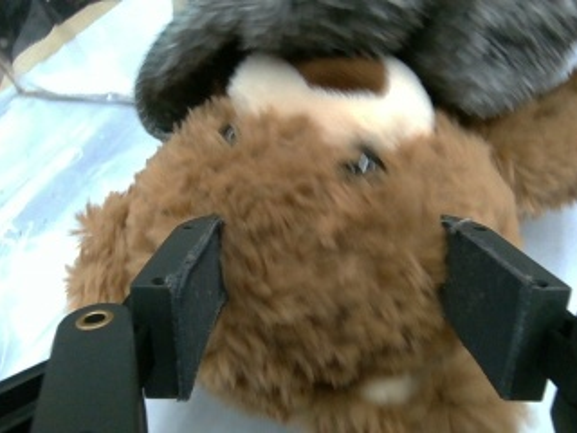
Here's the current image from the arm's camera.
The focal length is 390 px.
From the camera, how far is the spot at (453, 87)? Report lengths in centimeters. ~14.5 centimeters
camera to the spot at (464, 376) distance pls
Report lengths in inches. ~3.5 inches
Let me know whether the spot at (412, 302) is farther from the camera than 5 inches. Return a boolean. False
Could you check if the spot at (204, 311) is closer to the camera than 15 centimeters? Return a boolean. True
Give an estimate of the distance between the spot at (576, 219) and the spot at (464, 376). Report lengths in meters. ~0.163 meters
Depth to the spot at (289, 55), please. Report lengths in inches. ~5.7 inches
